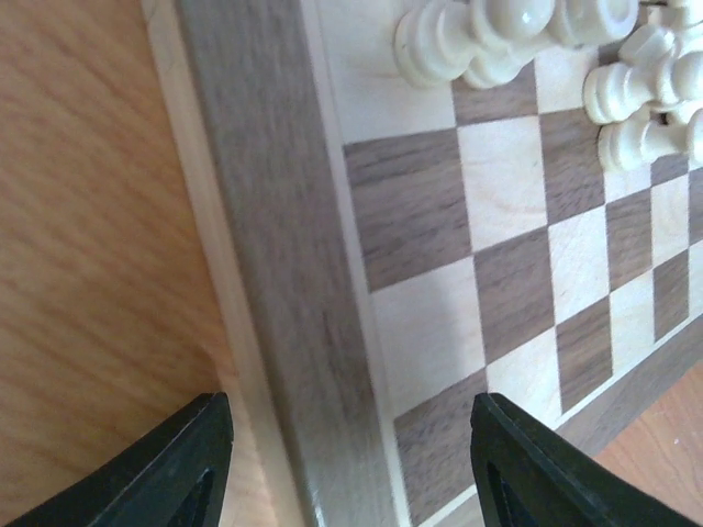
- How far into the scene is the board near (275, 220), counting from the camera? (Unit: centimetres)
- ~7.8 cm.
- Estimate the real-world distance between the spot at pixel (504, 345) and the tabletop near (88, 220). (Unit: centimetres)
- ~10.2 cm.
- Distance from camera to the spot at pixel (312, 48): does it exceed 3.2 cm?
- Yes.
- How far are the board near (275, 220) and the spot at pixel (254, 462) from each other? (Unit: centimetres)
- ~6.3 cm.
